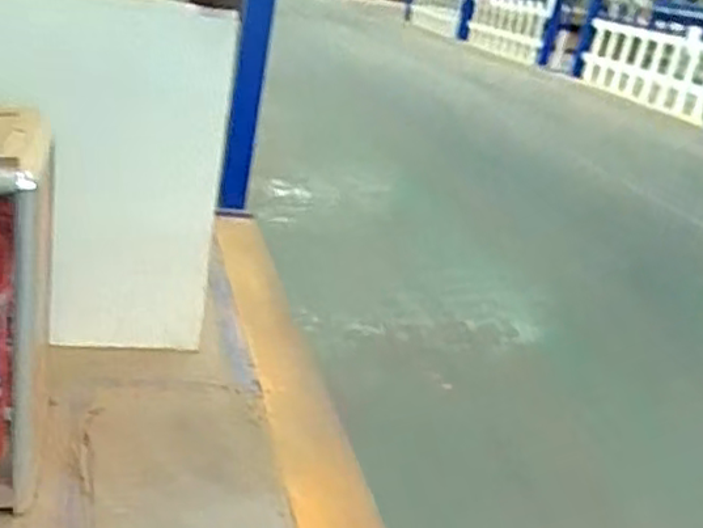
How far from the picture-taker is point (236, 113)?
8.151ft

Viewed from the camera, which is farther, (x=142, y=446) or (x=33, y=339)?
(x=142, y=446)

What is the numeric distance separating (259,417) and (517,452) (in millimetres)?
813

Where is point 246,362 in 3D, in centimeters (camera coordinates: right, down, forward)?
(-25.1, 23.4, 190.3)

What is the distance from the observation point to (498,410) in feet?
7.165

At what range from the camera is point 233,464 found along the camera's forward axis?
1.609 m

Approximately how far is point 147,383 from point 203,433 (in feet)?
0.541

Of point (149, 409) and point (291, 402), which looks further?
point (291, 402)

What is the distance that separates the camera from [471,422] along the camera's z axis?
2.175 m

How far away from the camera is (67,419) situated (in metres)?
1.516

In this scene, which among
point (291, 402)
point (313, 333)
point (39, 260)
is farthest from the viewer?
point (313, 333)

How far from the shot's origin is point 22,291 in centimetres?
140.0

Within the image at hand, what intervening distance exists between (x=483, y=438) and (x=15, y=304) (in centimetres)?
127.2

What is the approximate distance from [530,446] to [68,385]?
3.971ft

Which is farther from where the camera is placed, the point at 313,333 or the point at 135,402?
the point at 313,333

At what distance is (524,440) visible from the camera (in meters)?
2.194

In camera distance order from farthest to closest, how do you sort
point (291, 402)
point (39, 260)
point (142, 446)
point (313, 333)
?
1. point (313, 333)
2. point (291, 402)
3. point (142, 446)
4. point (39, 260)

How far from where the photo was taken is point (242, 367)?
189.5 centimetres

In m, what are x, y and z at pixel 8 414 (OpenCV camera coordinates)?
(-0.635, 0.279, 1.430)

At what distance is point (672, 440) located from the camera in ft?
7.204

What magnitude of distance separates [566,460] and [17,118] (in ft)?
5.209

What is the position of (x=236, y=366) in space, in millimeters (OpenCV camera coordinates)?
(-274, 241, 1886)

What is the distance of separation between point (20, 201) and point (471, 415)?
1.344 meters
